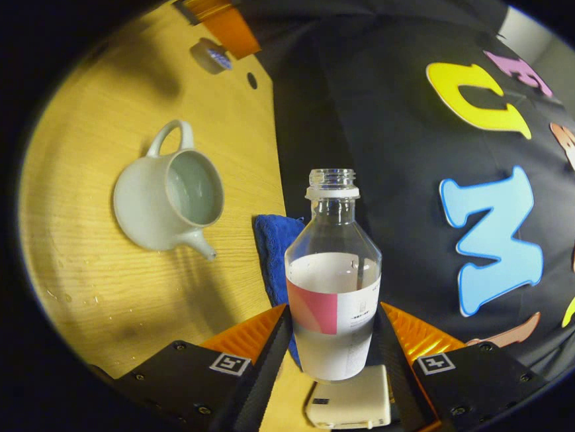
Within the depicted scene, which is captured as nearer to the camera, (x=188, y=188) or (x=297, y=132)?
(x=188, y=188)

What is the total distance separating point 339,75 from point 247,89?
9.65 inches

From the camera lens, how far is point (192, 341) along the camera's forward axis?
0.545 ft

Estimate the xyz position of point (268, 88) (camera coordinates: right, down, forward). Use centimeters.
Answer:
(-8.5, -44.7, 54.4)

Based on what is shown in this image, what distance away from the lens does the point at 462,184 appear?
330 millimetres

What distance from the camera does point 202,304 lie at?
20.5 cm

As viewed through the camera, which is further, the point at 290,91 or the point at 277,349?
the point at 290,91

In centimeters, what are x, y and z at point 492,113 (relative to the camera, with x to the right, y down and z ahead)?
(51.4, -32.2, 28.0)

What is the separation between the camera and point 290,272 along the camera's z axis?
11.2cm

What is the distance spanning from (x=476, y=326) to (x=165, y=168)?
668 mm

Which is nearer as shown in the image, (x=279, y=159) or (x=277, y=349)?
(x=277, y=349)

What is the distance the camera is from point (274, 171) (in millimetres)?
485

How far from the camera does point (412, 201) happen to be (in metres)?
0.370

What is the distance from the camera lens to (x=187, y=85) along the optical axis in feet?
0.775

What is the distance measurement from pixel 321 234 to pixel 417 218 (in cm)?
35.6

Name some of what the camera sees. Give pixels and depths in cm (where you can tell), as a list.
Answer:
- bottle [334, 284]: 9.6 cm
- teapot [167, 203]: 10.7 cm
- lid [210, 55]

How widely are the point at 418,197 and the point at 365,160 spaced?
14.5cm

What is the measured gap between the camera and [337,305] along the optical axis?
9.6 centimetres
